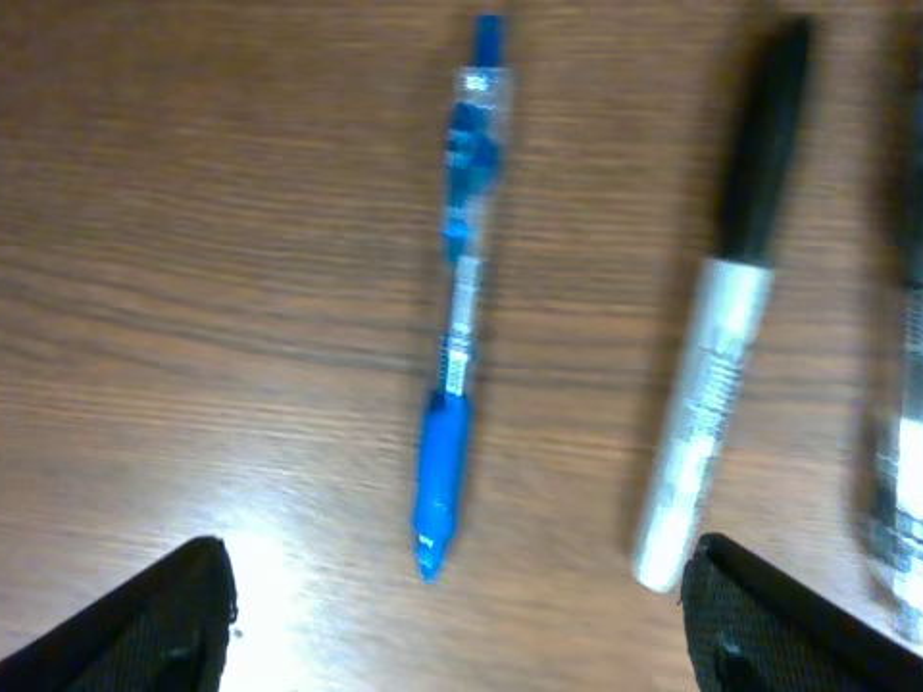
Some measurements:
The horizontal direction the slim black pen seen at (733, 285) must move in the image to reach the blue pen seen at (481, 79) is left.
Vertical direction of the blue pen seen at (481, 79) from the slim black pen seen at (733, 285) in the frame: up
